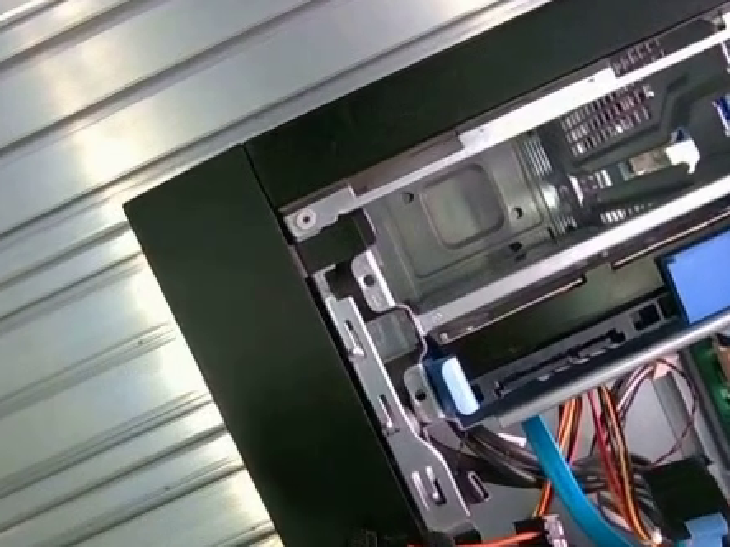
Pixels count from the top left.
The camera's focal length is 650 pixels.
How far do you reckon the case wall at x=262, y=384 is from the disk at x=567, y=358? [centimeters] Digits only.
8.9
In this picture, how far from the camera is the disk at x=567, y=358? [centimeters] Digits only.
19.1
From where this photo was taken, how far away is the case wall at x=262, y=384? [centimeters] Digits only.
17.0
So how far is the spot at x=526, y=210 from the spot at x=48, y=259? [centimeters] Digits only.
25.2
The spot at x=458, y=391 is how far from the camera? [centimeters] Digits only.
18.0
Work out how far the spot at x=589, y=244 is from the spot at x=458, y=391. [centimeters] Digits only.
5.7
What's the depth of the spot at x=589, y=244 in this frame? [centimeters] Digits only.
19.0
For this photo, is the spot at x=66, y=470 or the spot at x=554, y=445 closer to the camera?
spot at x=554, y=445
